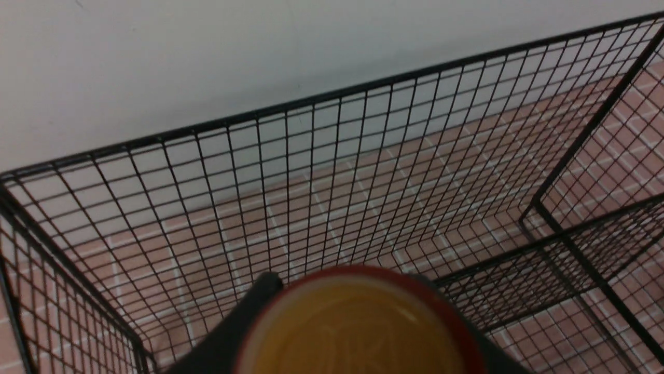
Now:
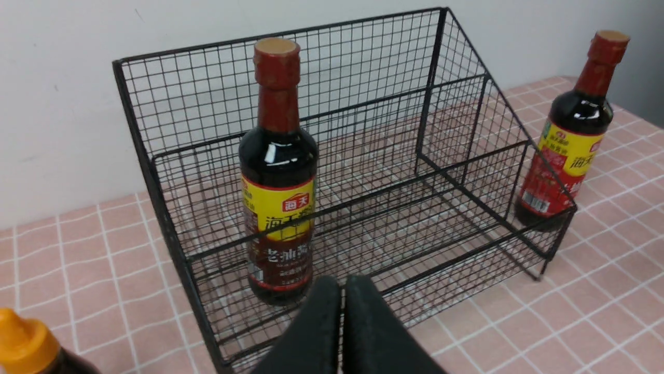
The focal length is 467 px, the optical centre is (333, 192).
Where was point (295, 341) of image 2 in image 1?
on the gripper
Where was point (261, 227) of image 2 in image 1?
out of view
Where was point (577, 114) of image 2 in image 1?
out of view
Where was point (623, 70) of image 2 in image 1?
out of view
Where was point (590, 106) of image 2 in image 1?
out of view
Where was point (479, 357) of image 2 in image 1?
out of view
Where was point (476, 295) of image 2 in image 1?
out of view
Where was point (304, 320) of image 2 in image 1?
on the gripper
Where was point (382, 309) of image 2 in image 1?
on the gripper
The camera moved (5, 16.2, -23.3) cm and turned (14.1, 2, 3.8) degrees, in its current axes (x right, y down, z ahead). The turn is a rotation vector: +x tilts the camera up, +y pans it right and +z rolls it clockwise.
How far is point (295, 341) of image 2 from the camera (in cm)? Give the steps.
Same point in image 1: it moves with the camera, so can't triangulate
Depth by eye ≈ 8.3 cm
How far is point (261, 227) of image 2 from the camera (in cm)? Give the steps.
Same point in image 1: out of view, so can't triangulate
Depth by eye ≈ 39.3 cm
